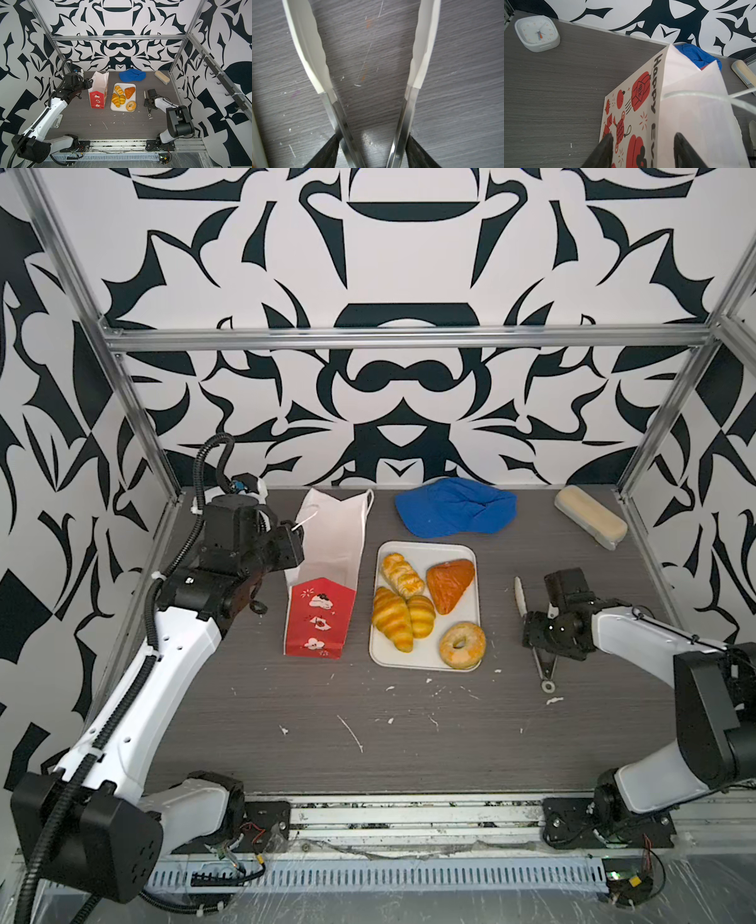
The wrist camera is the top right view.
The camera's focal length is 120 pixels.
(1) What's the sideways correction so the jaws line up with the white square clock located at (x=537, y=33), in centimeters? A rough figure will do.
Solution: About 30 centimeters left, I think.
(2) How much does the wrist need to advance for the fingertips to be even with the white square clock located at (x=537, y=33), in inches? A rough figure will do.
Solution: Around 12 inches to go.
